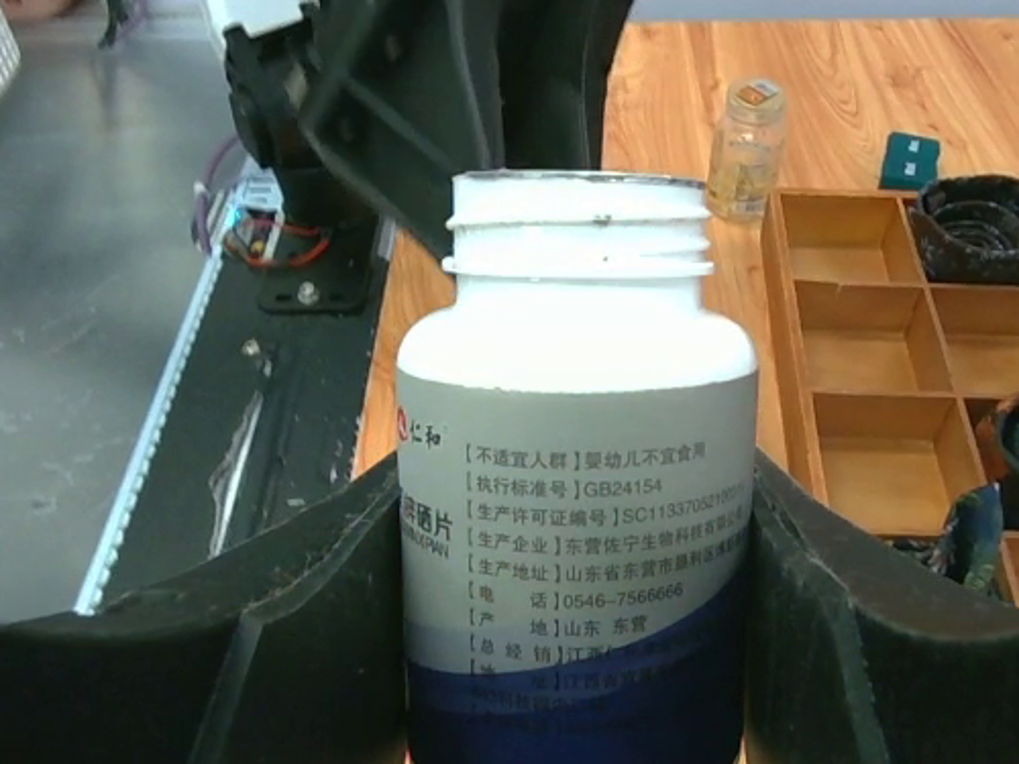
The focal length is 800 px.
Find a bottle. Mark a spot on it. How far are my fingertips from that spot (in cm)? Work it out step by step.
Where the fingertips would meet: at (583, 455), depth ≈ 14.9 cm
Bottle: at (575, 402), depth ≈ 8.8 cm
Ahead = object depth - fingertip depth = 8.8 - 14.9 = -6.1 cm
Right of the fingertips ≈ 0.2 cm
Down from the fingertips ≈ -1.4 cm
Distance = √(ahead² + right² + down²) = √((-6.1)² + 0.2² + (-1.4)²) = 6.3 cm
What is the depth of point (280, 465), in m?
0.456
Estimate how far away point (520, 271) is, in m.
0.093
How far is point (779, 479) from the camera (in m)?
0.118
